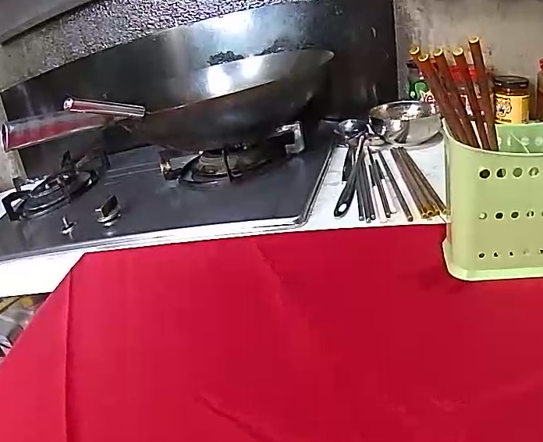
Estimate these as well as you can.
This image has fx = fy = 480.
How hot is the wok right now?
I can't tell the wok's temperature from a photo.
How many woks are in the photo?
There is one wok.
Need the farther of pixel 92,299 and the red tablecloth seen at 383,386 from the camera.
pixel 92,299
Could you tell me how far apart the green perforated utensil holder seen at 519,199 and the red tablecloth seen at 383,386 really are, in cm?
19.6
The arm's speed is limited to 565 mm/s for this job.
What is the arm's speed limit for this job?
565 mm/s
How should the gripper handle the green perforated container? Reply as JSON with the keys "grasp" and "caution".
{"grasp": "Grip the upper rim gently and keep it upright", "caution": "Move slowly so the sticks inside do not spill out"}
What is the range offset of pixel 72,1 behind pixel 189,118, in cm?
26.6
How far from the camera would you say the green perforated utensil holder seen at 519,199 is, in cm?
36.9
